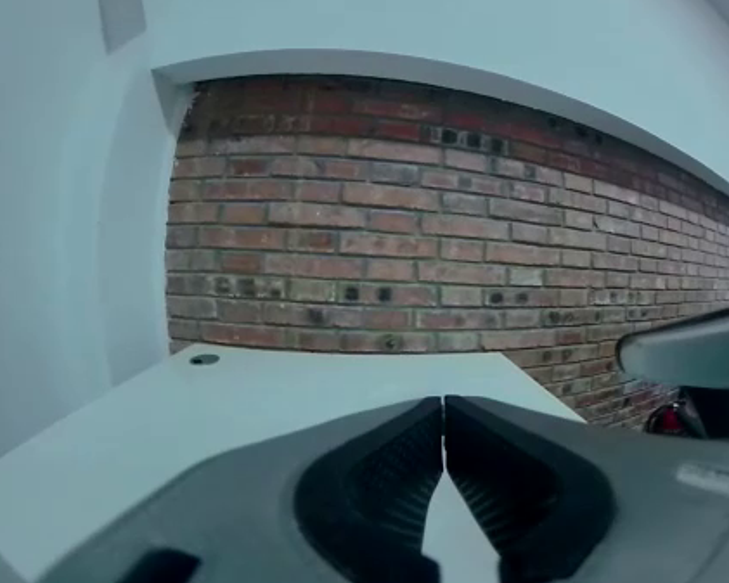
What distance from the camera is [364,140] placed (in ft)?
1.92

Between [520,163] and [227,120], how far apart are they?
78.2 cm

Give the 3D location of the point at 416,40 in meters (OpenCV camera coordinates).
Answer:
(0.076, -0.526, 0.409)

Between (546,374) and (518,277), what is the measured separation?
1.035 feet

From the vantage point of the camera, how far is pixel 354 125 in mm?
582

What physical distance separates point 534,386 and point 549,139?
0.67m

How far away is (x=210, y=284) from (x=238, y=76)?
1.799ft

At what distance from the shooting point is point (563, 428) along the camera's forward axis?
6.3 centimetres

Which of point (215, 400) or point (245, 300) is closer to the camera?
point (215, 400)

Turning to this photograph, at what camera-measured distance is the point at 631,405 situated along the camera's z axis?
2.076 ft

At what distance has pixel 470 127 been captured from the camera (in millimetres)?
563

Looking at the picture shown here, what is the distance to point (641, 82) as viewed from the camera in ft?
1.17

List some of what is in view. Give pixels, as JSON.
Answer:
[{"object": "tabletop", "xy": [168, 414]}]

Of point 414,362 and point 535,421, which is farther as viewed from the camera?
point 414,362

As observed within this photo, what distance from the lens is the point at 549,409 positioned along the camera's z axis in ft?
1.13

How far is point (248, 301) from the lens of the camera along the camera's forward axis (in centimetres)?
64.5

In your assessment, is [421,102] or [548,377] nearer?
[421,102]

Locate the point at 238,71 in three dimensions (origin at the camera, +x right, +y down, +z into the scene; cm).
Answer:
(-33.4, -50.8, 50.8)
